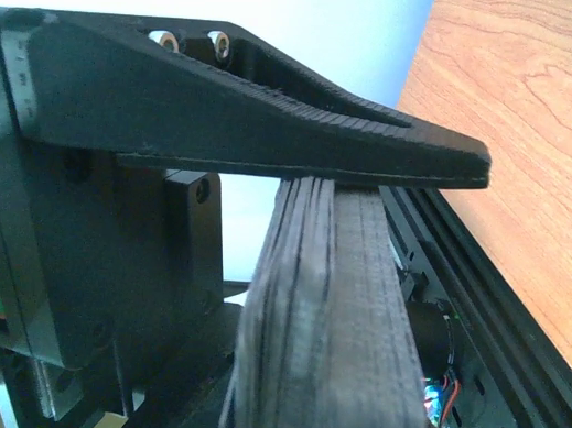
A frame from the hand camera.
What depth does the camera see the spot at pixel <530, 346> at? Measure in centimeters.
The depth is 27.0 cm.
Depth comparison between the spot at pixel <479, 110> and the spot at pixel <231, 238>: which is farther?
the spot at pixel <231, 238>
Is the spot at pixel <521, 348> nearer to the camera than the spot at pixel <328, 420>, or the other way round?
The spot at pixel <328, 420> is nearer the lens.
